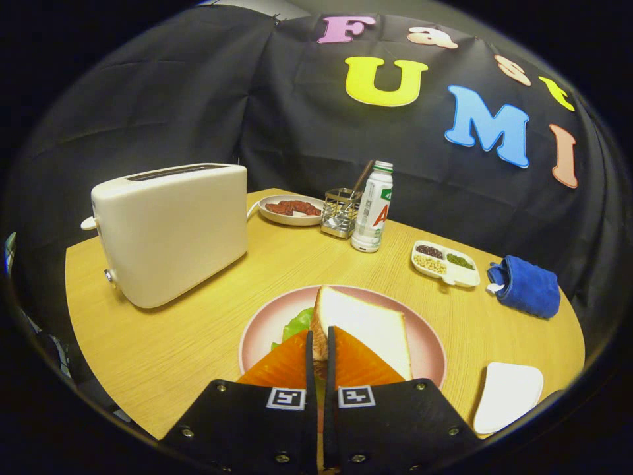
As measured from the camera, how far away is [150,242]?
182mm

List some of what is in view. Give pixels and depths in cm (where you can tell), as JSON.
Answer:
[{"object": "bread", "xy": [370, 322]}, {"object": "greens", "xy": [298, 322], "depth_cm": 21.1}, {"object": "plate", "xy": [429, 342], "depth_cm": 19.2}, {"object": "desk", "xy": [191, 342], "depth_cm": 18.6}]

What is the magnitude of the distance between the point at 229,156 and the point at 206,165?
0.75 metres

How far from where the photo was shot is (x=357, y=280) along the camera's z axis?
346 millimetres

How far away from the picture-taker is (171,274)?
21.9cm

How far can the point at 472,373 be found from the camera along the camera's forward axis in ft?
0.54

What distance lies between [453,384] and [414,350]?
81mm

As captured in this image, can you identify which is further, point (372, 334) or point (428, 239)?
point (428, 239)

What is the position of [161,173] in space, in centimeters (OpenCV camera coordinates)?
(-19.4, -9.4, 20.9)

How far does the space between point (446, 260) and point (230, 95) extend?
1115 mm

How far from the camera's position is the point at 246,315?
24.6 cm

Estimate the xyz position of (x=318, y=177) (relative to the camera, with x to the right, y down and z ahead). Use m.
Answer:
(0.005, -0.267, 0.805)

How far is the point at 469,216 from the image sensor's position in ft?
1.98

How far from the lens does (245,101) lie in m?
0.81

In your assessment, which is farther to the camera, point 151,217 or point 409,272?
point 409,272

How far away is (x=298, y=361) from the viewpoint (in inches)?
3.74

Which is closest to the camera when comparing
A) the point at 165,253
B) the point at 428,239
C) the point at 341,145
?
the point at 165,253

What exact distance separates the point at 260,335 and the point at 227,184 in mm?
220
